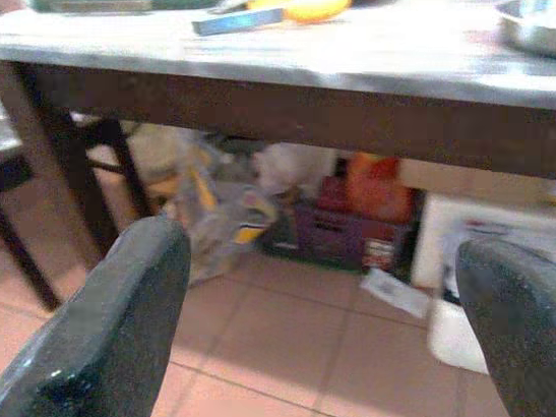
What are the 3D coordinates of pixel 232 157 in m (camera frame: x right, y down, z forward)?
(-0.115, -0.130, 1.066)

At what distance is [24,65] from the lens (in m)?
0.541

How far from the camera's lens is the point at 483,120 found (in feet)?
1.115

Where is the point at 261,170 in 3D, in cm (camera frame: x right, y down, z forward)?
(-4.0, -9.7, 106.9)

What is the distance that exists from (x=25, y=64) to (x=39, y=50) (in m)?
0.074

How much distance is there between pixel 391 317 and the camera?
3.262 ft

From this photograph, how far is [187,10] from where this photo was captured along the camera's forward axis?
0.607 meters

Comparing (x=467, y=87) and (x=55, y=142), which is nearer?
(x=467, y=87)

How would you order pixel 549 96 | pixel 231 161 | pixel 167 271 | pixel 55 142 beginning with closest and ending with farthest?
pixel 167 271, pixel 549 96, pixel 55 142, pixel 231 161

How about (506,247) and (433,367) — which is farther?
(433,367)

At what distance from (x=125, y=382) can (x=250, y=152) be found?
1048mm

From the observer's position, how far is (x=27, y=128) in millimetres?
607

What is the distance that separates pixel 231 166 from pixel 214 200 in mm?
119

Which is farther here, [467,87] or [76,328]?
[467,87]

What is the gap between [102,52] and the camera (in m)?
0.458

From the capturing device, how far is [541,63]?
34.7cm

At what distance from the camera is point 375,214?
103.2 centimetres

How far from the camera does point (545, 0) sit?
1.329ft

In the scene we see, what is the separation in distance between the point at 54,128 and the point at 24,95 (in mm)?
63

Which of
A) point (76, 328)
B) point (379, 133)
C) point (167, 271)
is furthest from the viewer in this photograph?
point (379, 133)

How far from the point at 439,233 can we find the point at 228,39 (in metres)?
0.680

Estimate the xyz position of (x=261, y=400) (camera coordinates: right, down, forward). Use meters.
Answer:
(-0.034, 0.408, 0.863)
